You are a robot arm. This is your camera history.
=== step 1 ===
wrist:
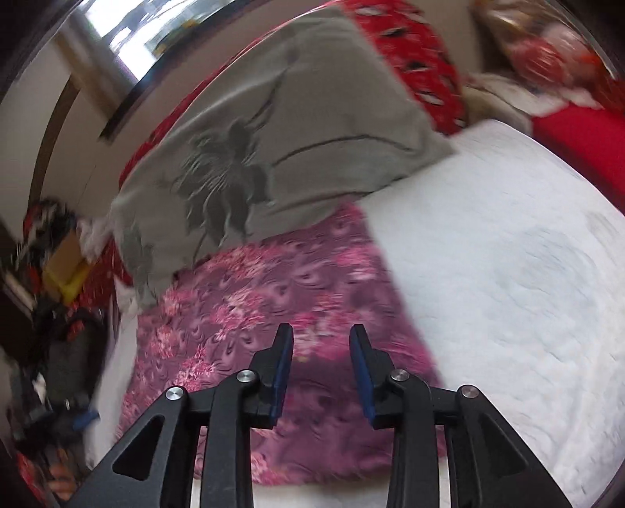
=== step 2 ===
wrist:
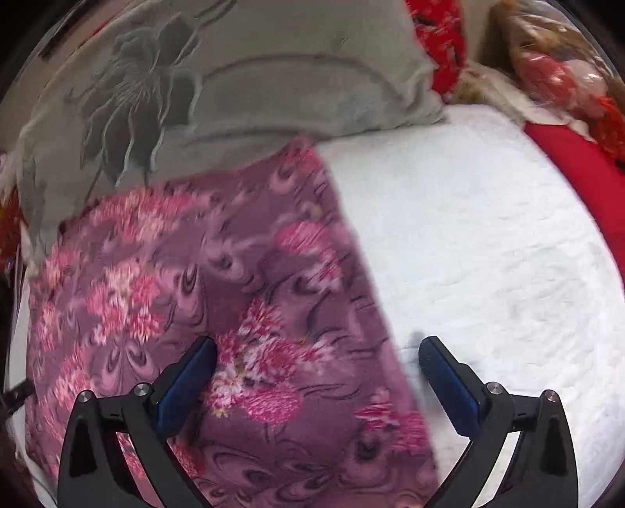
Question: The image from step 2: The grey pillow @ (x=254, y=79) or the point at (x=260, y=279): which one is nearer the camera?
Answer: When the grey pillow @ (x=254, y=79) and the point at (x=260, y=279) are compared by distance to the camera, the closer is the point at (x=260, y=279).

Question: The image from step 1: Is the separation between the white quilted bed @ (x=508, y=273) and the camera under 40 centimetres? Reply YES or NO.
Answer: YES

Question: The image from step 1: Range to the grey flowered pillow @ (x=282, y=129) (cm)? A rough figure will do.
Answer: Measured from the camera, the grey flowered pillow @ (x=282, y=129) is 25 centimetres away.

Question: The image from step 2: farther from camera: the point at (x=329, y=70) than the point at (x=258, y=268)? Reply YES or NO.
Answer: YES

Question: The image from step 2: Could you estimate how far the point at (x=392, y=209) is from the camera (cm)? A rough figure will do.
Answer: In camera coordinates, the point at (x=392, y=209) has a depth of 15 centimetres.

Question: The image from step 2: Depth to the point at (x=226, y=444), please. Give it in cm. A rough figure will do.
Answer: In camera coordinates, the point at (x=226, y=444) has a depth of 8 centimetres.

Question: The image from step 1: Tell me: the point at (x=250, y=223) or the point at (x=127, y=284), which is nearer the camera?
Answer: Of the point at (x=250, y=223) and the point at (x=127, y=284), nearest the camera position is the point at (x=250, y=223).

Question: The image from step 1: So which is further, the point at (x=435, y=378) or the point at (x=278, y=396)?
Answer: Between the point at (x=435, y=378) and the point at (x=278, y=396), the object deeper in the scene is the point at (x=435, y=378).

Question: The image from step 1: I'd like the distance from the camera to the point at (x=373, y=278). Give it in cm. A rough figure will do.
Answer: Seen from the camera, the point at (x=373, y=278) lies at a depth of 19 centimetres.

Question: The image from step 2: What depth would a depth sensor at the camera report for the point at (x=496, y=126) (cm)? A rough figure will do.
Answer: Looking through the camera, the point at (x=496, y=126) is about 20 centimetres away.

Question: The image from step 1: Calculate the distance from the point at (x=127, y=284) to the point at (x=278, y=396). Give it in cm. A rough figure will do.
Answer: The distance from the point at (x=127, y=284) to the point at (x=278, y=396) is 77 centimetres.

